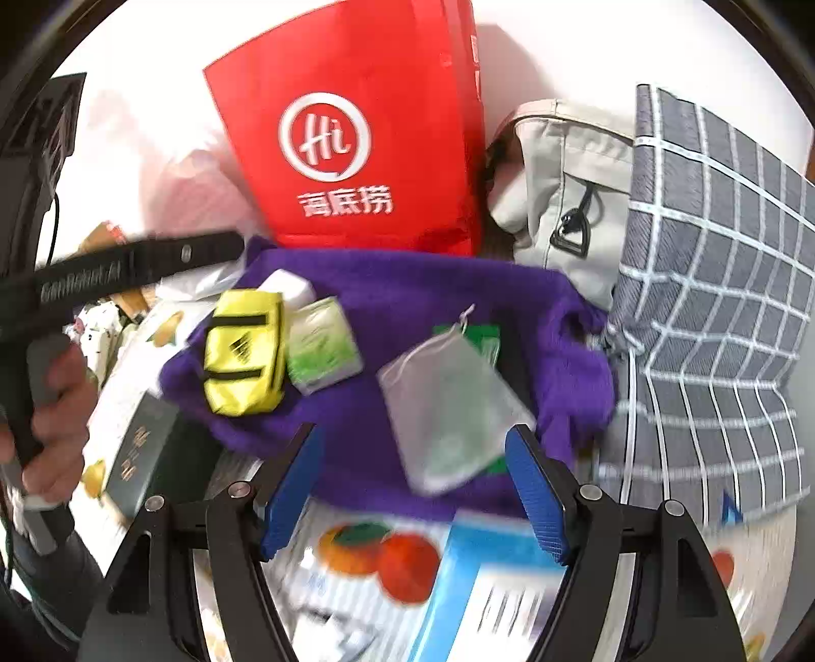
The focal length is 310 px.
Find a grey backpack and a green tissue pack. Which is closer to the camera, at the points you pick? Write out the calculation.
Grey backpack: pixel (571, 184), depth ≈ 20.1 cm
Green tissue pack: pixel (321, 347), depth ≈ 24.5 cm
Comparison: 20.1 < 24.5
Closer: grey backpack
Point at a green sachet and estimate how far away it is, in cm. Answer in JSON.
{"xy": [484, 336], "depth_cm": 25.0}
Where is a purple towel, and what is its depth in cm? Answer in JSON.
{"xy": [418, 291], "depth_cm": 29.1}
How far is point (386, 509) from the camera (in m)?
0.166
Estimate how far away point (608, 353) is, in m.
0.201
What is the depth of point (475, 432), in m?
0.193
